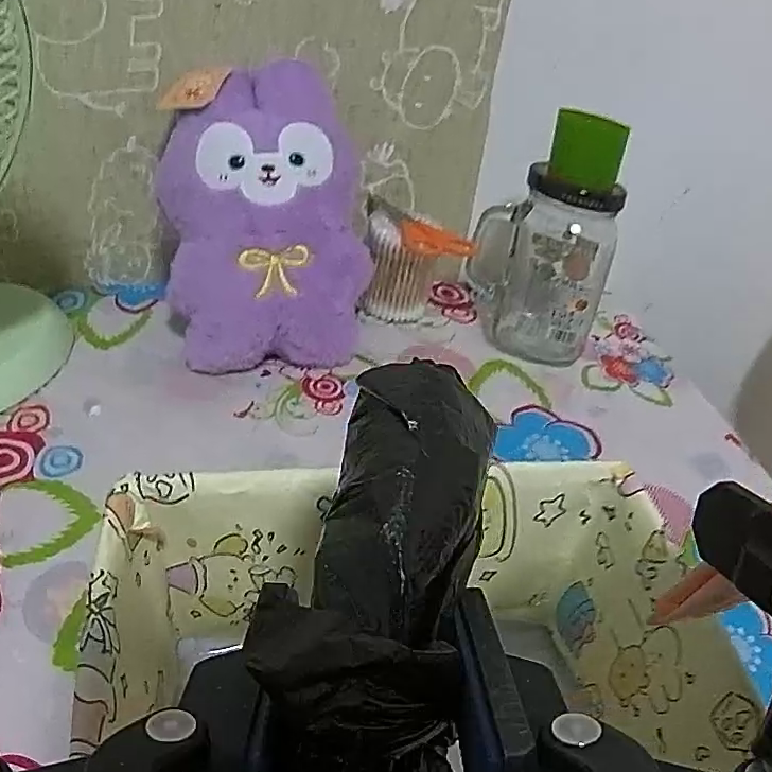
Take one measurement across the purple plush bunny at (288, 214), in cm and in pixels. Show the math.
Real span ≈ 12.0 cm
Edge pixels: (174, 228), (354, 207)
Span in the image = √((354 - 174)² + (228 - 207)²) = 181 px
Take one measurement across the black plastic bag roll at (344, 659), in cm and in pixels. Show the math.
Real span ≈ 3.1 cm
Edge pixels: (243, 646), (459, 674)
Span in the image = √((459 - 243)² + (674 - 646)²) = 218 px
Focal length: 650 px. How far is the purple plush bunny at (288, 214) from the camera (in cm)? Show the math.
Depth = focal length · real span / span in the image = 650 · 12.0 / 181 = 43.1 cm
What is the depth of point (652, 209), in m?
0.570
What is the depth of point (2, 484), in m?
0.326
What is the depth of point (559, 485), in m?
0.240
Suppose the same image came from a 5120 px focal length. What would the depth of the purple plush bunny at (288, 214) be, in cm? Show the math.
Depth = focal length · real span / span in the image = 5120 · 12.0 / 181 = 339.4 cm
